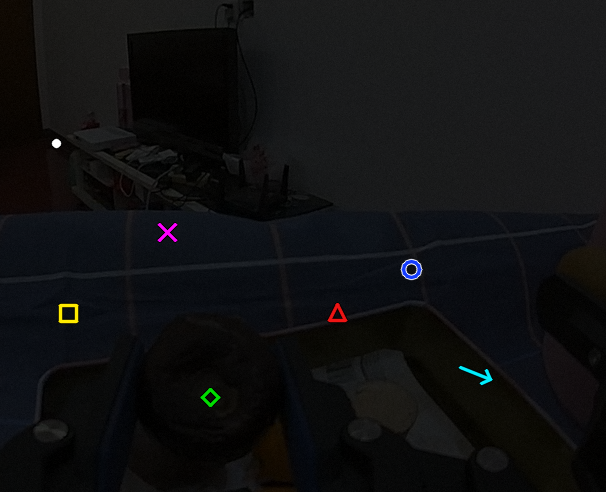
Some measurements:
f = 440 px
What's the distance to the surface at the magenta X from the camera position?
0.255 m from the camera.

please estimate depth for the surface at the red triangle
Around 0.255 m.

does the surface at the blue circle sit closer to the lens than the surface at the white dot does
Yes.

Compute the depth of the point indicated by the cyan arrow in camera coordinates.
I'd estimate 0.191 m.

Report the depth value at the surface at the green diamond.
The depth is 0.095 m.

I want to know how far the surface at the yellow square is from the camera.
Depth: 0.218 m.

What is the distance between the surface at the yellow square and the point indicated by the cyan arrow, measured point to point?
The distance is about 0.227 m.

